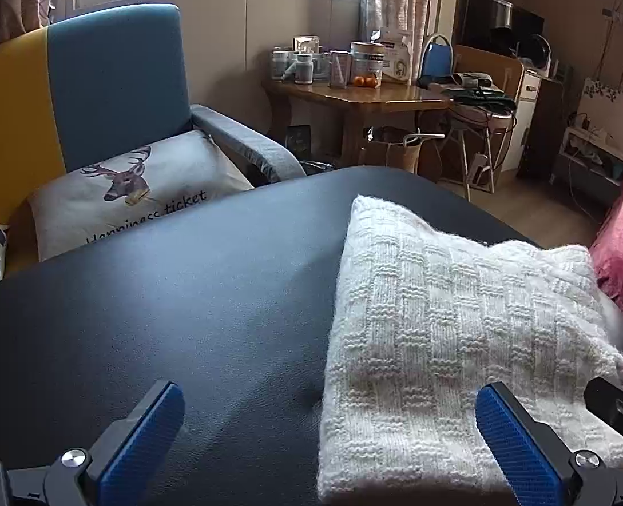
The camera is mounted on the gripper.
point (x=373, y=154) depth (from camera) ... 113cm.
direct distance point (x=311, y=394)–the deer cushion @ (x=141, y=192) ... 61cm.
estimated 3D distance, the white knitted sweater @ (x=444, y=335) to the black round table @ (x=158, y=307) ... 26cm.
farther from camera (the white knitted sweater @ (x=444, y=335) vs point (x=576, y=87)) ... Point (x=576, y=87).
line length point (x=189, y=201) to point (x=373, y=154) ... 66cm.
